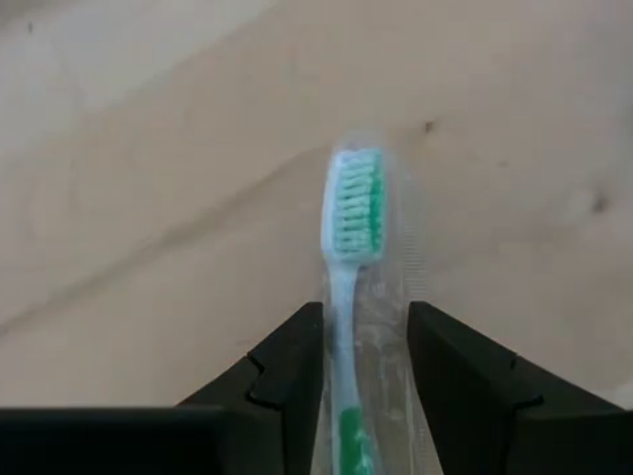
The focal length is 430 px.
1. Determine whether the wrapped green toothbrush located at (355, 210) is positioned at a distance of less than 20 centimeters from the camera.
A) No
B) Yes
B
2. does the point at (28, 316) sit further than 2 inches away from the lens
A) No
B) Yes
B
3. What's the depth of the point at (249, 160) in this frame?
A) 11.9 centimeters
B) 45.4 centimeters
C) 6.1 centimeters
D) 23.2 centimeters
A
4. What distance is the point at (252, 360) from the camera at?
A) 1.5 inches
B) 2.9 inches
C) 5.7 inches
B
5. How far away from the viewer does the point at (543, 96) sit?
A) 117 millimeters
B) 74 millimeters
A
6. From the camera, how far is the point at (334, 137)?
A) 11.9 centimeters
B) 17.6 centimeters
A
